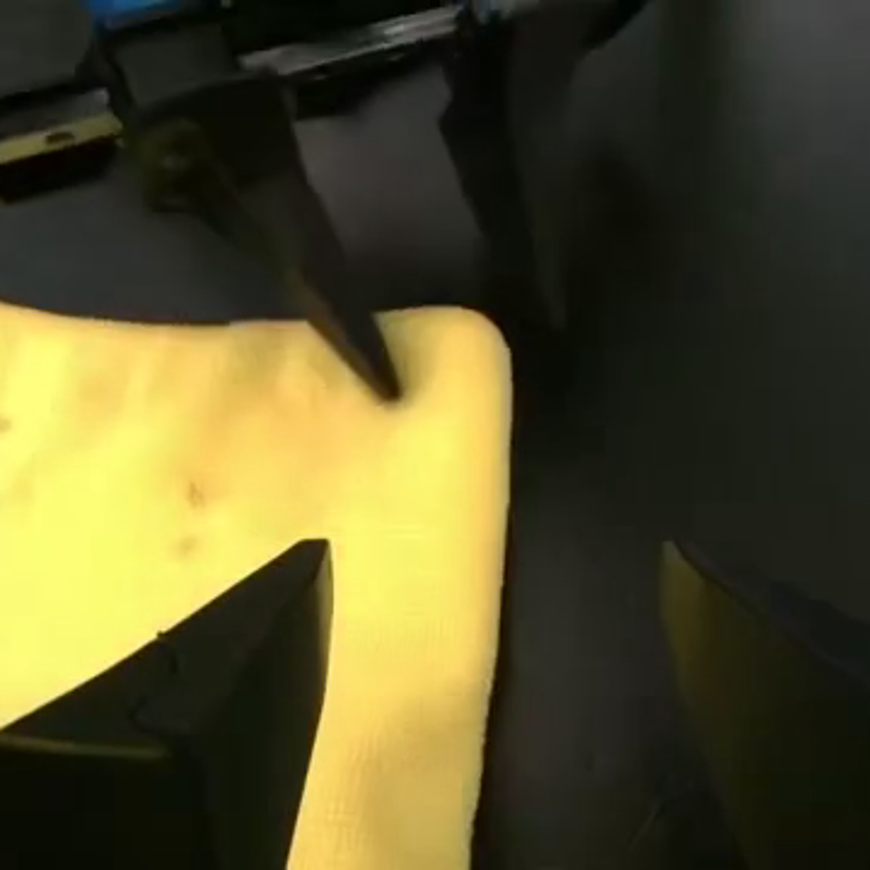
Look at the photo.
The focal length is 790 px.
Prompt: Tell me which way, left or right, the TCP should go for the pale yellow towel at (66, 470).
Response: Left

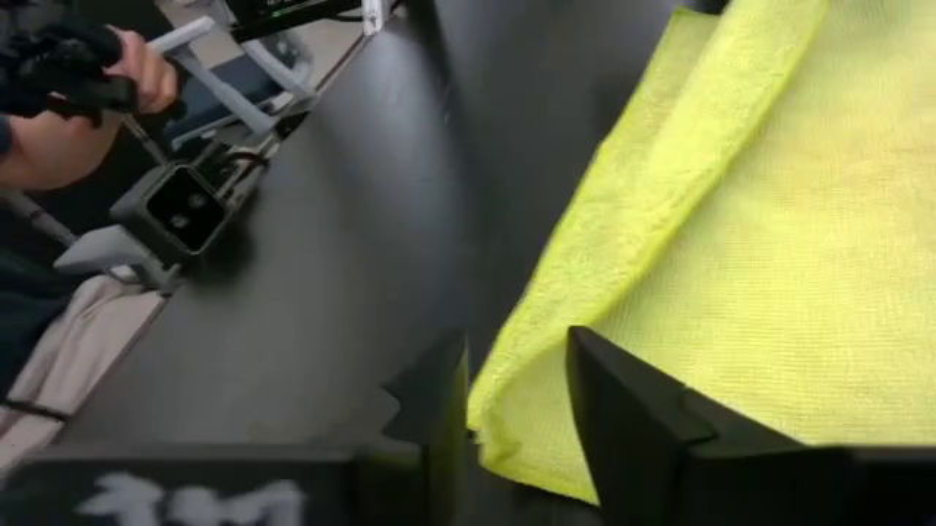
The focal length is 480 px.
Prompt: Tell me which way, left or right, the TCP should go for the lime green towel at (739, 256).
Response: Right

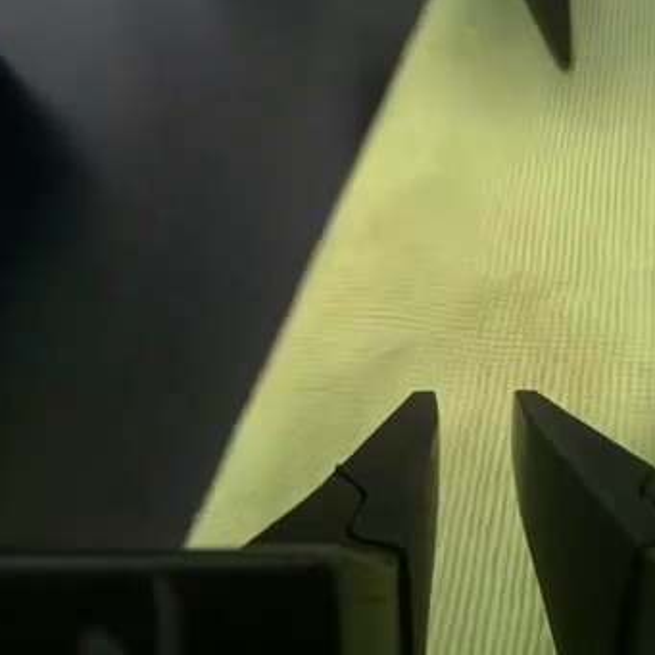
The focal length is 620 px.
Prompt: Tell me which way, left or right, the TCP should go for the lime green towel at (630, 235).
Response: Right

